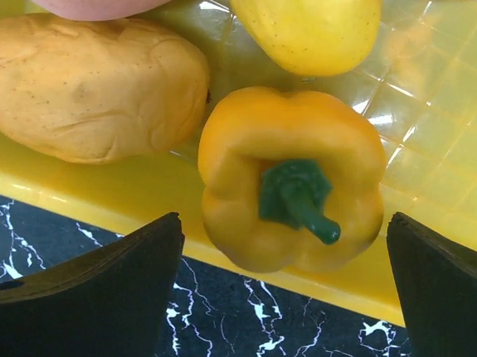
1. So how far away from us is the orange pepper in this picture?
12.5 cm
2. What side-to-side motion aligns the claw with the orange pepper?
Right by 0.3 cm
